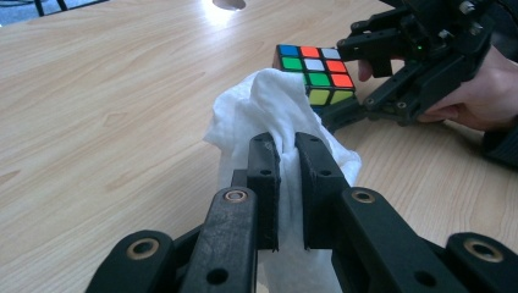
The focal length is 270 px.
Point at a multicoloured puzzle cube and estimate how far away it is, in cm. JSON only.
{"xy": [313, 61], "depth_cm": 21.3}
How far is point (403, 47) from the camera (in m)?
0.214
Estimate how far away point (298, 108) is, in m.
0.101
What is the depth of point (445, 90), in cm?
18.4
